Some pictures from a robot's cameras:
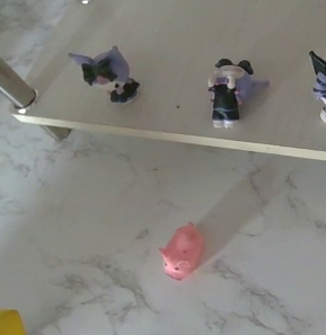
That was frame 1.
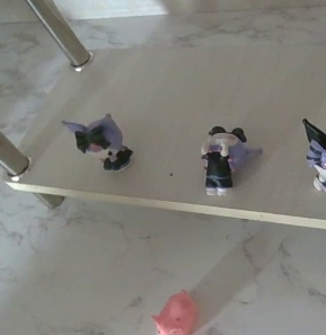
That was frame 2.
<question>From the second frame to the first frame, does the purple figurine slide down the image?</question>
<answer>no</answer>
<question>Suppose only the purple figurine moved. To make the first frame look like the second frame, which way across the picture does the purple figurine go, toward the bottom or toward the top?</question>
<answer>toward the bottom</answer>
